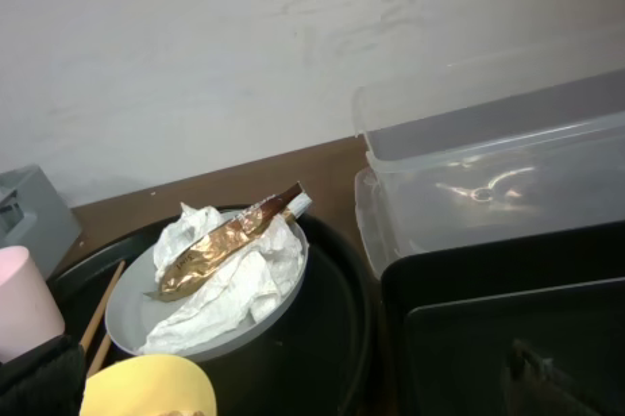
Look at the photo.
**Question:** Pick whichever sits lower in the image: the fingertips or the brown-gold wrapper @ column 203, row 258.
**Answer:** the fingertips

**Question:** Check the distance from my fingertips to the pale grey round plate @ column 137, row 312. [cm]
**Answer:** ~33.6 cm

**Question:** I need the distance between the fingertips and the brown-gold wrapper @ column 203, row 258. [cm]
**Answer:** ~31.4 cm

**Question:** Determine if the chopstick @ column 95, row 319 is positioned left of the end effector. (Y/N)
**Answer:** Y

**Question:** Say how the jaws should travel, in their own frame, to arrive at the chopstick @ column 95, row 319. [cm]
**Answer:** left: 18.3 cm, then down: 19.9 cm, then forward: 24.8 cm

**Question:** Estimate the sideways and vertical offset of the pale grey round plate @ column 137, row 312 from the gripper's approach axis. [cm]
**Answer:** left: 14.0 cm, then down: 18.6 cm

